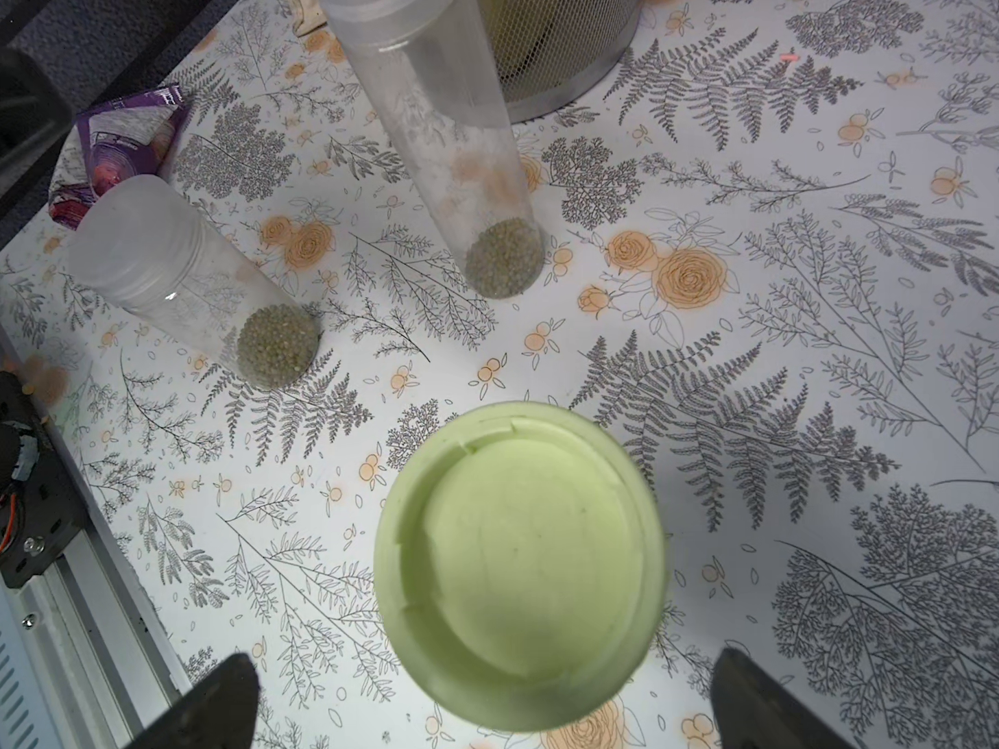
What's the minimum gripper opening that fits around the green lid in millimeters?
76mm
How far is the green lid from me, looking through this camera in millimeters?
128mm
